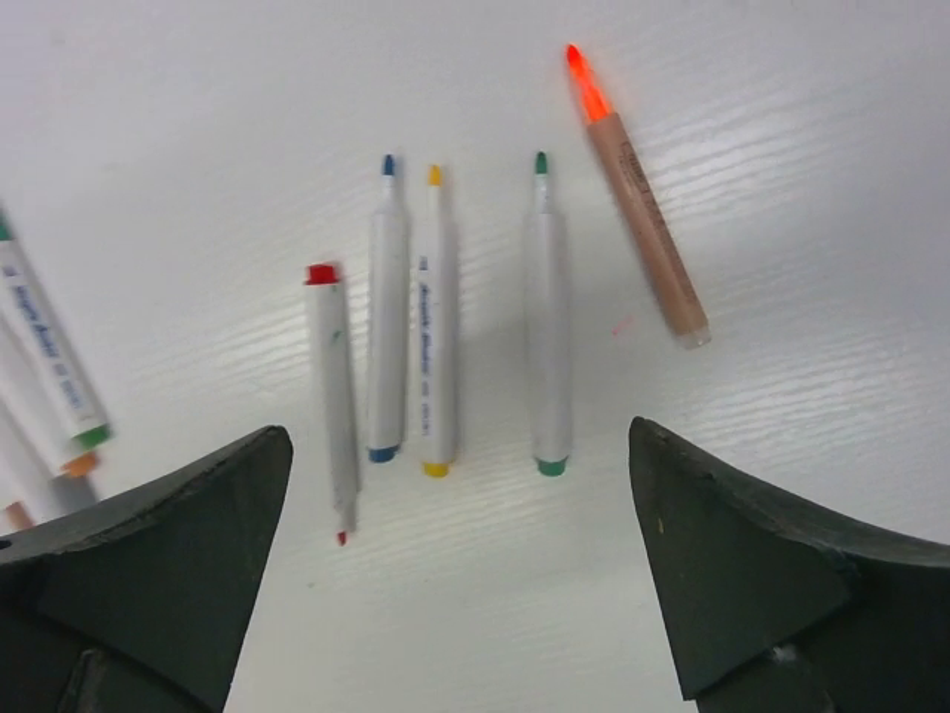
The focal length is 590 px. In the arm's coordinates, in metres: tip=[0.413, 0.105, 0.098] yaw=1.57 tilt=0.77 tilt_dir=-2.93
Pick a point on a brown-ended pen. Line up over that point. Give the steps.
Brown-ended pen: pixel (664, 266)
Going straight down, the gripper lands at: (500, 389)
Offset right in the picture: about 0.056 m
Offset up in the picture: about 0.043 m
Picture right, in the arm's axes = (cos(yaw), sin(yaw)) = (cos(1.57), sin(1.57)) = (0.001, 1.000)
Picture up, in the arm's axes = (-sin(yaw), cos(yaw)) = (-1.000, 0.001)
Move = offset right * picture right + offset up * picture up = 0.056 * (0.001, 1.000) + 0.043 * (-1.000, 0.001) = (-0.043, 0.056) m
Target = tip + move = (0.413, 0.105) + (-0.043, 0.056) = (0.370, 0.161) m
Length of the move = sqrt((-0.043)^2 + 0.056^2) = 0.071 m
Lined up before the move (within 0.02 m)? 0.071 >= 0.02, so no
